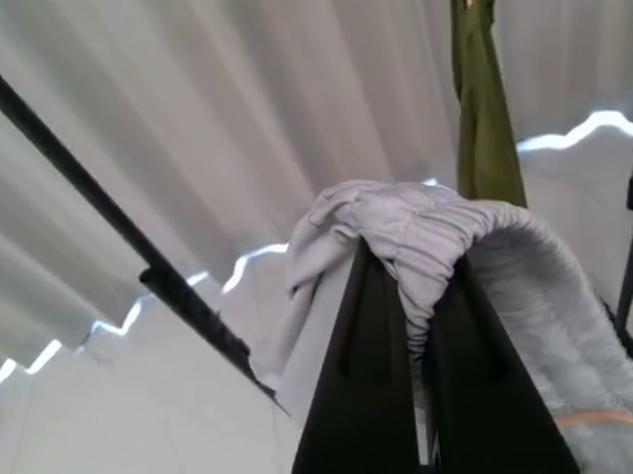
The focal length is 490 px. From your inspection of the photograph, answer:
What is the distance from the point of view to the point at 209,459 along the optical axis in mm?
1279

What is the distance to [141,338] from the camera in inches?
63.47

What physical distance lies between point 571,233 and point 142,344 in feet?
4.395

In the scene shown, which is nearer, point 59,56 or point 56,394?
point 59,56

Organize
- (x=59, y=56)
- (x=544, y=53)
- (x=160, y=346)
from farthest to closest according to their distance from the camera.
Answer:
(x=160, y=346) > (x=544, y=53) > (x=59, y=56)

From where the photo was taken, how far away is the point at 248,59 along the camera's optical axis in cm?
119.9

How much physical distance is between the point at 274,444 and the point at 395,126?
36.36 inches

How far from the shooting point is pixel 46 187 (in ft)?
4.445

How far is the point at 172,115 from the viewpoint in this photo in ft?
4.159

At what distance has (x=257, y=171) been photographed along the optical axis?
143.9 cm

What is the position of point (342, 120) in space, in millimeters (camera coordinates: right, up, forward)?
(75, 324, 1371)

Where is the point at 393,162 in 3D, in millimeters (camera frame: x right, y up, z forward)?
(242, 231, 1515)

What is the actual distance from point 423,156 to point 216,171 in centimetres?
62.5

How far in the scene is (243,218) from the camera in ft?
5.127

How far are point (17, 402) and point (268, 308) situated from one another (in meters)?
0.850

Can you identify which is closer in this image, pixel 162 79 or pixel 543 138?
pixel 162 79

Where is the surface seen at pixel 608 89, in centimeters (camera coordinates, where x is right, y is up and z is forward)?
(92.0, 46.6, 147.4)

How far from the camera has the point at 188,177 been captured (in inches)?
55.57

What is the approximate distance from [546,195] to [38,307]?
5.172 ft

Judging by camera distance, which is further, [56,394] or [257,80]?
[56,394]

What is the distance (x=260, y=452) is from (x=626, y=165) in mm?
1334

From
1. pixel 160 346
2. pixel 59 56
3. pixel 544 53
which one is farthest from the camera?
pixel 160 346

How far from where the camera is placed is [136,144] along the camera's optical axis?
129.2 centimetres
